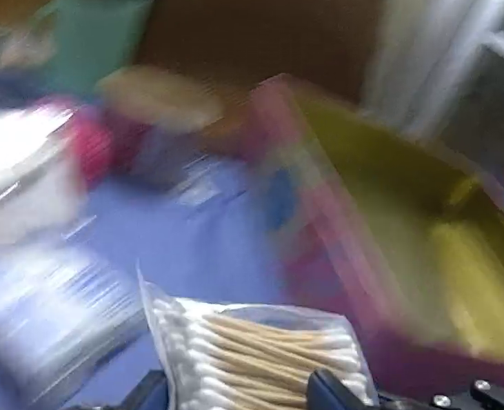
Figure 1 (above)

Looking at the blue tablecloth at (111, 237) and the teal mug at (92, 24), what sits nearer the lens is the blue tablecloth.
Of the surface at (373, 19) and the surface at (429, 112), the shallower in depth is the surface at (373, 19).
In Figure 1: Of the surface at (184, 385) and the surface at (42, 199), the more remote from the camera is the surface at (42, 199).
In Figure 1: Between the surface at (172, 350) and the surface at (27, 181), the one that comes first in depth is the surface at (172, 350).
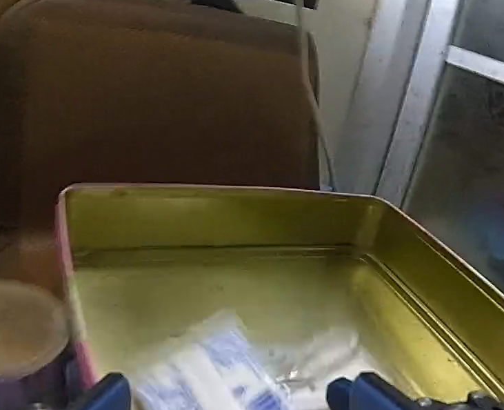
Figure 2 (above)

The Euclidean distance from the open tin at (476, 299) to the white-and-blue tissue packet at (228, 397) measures 24.3 cm.
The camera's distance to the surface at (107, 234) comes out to 40.7 cm.
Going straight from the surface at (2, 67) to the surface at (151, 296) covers 22.5 cm.
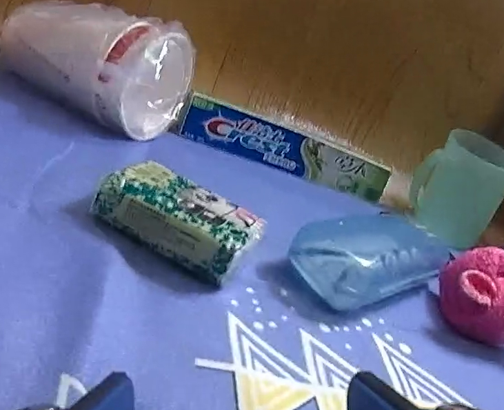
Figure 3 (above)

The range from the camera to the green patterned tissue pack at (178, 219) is 23.4 cm.
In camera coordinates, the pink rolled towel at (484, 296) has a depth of 28.6 cm.
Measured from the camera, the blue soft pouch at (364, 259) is 27.3 cm away.
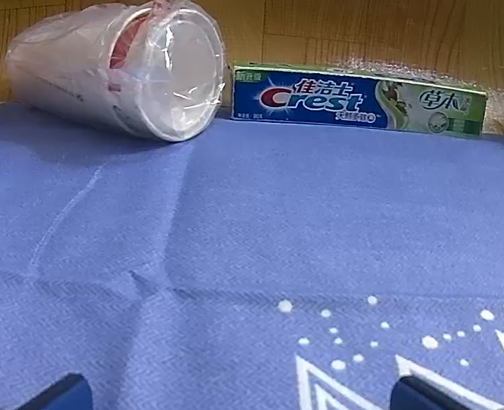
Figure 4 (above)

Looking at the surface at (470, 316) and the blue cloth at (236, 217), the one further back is the blue cloth at (236, 217).
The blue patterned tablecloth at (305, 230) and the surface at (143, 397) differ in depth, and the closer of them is the surface at (143, 397).
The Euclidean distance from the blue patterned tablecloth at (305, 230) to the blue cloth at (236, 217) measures 3.3 cm.
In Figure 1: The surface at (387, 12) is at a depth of 72.2 cm.
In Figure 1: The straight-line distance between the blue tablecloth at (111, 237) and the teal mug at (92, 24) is 22.3 cm.
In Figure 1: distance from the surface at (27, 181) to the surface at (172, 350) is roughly 14.9 cm
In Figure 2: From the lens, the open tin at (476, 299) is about 38.5 cm away.
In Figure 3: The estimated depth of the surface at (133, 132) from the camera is 36.5 cm.
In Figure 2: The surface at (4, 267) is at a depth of 38.8 cm.
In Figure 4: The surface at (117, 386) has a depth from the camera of 15.1 cm.
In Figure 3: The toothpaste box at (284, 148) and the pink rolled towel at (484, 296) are 22.7 cm apart.
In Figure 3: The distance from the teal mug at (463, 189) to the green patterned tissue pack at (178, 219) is 33.1 cm.
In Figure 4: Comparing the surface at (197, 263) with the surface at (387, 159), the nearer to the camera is the surface at (197, 263).
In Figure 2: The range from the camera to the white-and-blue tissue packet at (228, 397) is 24.3 cm.
